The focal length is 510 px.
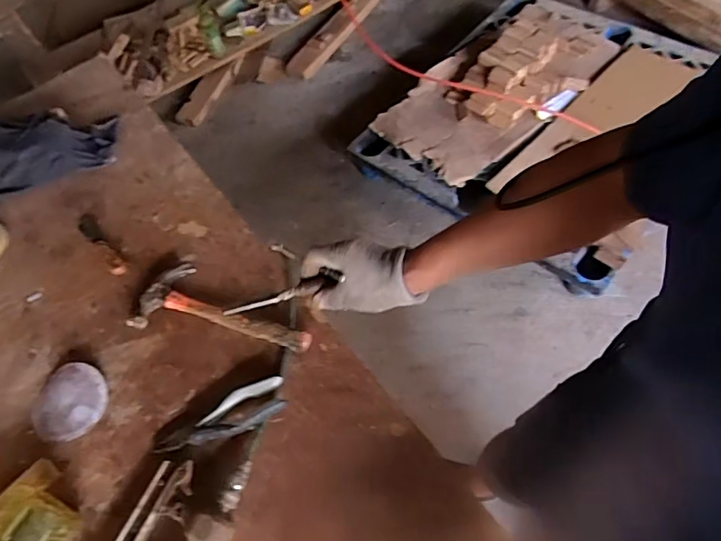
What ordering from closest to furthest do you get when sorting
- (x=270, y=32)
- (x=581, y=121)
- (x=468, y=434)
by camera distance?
(x=468, y=434)
(x=581, y=121)
(x=270, y=32)

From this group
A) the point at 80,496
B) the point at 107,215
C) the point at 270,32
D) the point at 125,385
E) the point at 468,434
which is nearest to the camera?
the point at 80,496

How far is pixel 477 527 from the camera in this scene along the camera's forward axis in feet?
2.043

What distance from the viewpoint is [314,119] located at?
85.02 inches

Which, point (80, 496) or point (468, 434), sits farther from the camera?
point (468, 434)

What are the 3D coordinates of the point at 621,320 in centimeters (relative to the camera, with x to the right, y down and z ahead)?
(77.9, 15.1, 150.8)

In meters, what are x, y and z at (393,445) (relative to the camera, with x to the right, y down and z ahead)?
(0.044, 0.232, 0.671)

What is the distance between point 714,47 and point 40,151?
219.4 cm

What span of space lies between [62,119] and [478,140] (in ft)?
4.118

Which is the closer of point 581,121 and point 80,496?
point 80,496

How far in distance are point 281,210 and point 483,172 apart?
71.3 cm

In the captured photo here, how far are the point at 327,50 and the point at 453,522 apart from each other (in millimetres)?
2019

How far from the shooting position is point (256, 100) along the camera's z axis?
6.918 ft

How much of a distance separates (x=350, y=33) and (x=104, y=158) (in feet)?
4.645

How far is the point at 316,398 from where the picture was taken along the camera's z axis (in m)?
0.738

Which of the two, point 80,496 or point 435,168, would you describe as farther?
point 435,168

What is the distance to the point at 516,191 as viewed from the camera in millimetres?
515

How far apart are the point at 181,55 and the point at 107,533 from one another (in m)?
1.922

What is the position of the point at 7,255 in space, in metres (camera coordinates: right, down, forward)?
(-0.644, -0.027, 0.922)

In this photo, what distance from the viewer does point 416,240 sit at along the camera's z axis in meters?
1.677

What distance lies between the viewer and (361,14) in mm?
2329

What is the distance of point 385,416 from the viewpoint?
70.6cm

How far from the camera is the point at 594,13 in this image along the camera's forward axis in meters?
1.998
